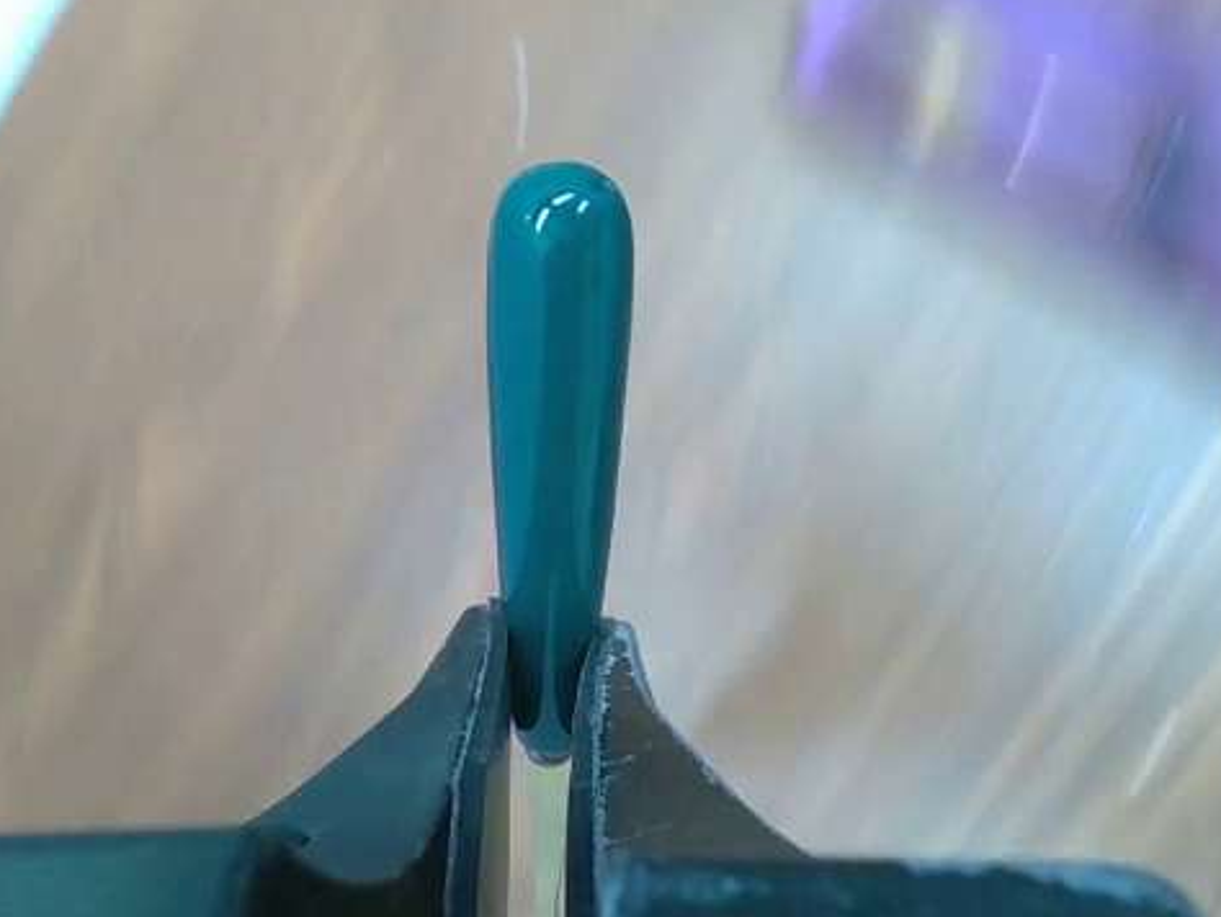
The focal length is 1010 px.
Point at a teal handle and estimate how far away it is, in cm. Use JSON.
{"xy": [565, 245], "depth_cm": 9.8}
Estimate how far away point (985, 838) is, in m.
0.328
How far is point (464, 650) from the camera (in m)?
0.126
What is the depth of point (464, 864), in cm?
7.8
